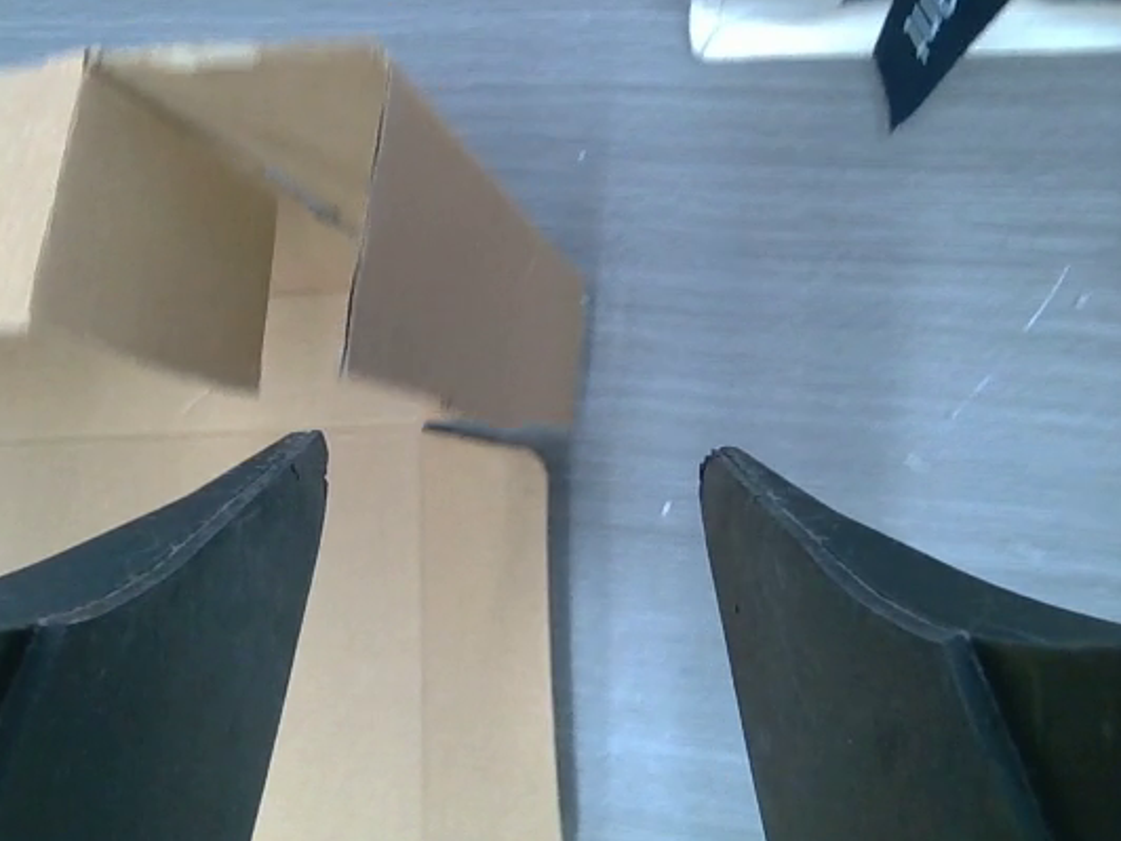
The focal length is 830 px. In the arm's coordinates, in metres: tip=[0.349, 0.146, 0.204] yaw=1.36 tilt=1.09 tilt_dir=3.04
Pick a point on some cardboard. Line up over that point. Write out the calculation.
Cardboard: at (135, 264)
Spot straight below the gripper: (608, 497)
Offset right in the picture ≈ -0.083 m
Offset up in the picture ≈ 0.043 m
Picture right, in the arm's axes = (cos(yaw), sin(yaw)) = (cos(1.36), sin(1.36)) = (0.209, 0.978)
Picture up, in the arm's axes = (-sin(yaw), cos(yaw)) = (-0.978, 0.209)
Move = offset right * picture right + offset up * picture up = -0.083 * (0.209, 0.978) + 0.043 * (-0.978, 0.209) = (-0.059, -0.072) m
Target = tip + move = (0.349, 0.146) + (-0.059, -0.072) = (0.290, 0.074) m
Length of the move = sqrt((-0.059)^2 + (-0.072)^2) = 0.093 m
Already lined up (within 0.02 m)? 0.093 >= 0.02, so no
